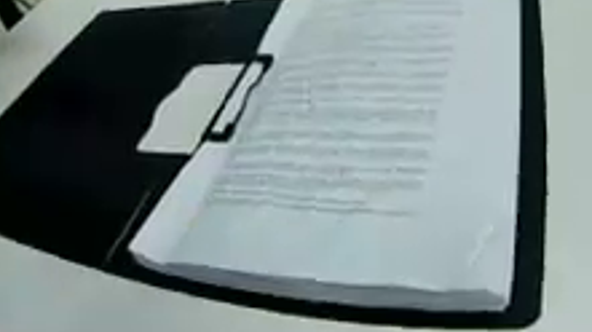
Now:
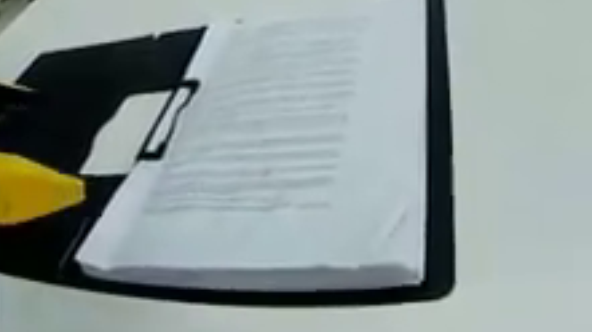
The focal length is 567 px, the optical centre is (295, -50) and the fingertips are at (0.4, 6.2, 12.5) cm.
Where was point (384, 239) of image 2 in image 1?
[472, 259]
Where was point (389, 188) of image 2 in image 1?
[479, 200]
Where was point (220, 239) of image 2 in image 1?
[291, 241]
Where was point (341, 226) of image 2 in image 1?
[425, 239]
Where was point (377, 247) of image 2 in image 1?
[464, 267]
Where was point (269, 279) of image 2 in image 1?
[342, 291]
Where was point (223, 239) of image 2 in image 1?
[294, 242]
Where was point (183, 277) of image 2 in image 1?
[247, 279]
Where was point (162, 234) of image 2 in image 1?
[226, 228]
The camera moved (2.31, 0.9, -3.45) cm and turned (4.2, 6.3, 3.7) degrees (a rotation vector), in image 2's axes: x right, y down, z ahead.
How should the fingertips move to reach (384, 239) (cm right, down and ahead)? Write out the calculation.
Match in image 1: (472, 259)
Lens distortion: too large to triangulate
Depth by eye ≈ 26.7 cm
Right of the camera ≈ 4.6 cm
Down from the camera ≈ 15.2 cm
Offset = (right, down, depth) - fingertips = (4.6, 15.2, 26.7) - (0.4, 6.2, 12.5) = (4.2, 9.0, 14.2) cm
Between the fingers? no
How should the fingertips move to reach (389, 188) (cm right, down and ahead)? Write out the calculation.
Match in image 1: (479, 200)
Lens distortion: too large to triangulate
Depth by eye ≈ 30.1 cm
Right of the camera ≈ 5.4 cm
Down from the camera ≈ 13.6 cm
Offset = (right, down, depth) - fingertips = (5.4, 13.6, 30.1) - (0.4, 6.2, 12.5) = (5.0, 7.4, 17.6) cm
Between the fingers? no
